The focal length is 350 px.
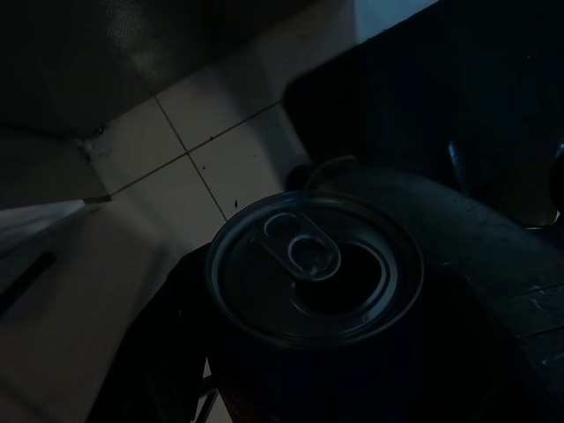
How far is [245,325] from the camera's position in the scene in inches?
2.75

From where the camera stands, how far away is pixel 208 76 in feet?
1.719

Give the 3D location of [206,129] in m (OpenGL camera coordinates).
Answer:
(-0.116, 0.128, -0.541)

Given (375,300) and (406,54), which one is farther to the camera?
(406,54)

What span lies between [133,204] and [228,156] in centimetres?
17.3

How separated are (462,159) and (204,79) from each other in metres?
0.413

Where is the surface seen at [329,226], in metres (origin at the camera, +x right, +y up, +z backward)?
(0.011, -0.003, -0.083)

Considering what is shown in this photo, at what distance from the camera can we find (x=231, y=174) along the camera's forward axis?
553mm

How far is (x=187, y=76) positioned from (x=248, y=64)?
9.3 cm

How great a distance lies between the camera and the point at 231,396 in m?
0.078

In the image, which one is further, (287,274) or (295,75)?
(295,75)

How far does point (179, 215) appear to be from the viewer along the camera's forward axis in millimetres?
565

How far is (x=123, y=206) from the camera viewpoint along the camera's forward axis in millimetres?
563

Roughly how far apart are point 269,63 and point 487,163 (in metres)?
0.370

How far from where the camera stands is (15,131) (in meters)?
0.377

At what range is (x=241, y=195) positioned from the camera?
1.830 ft
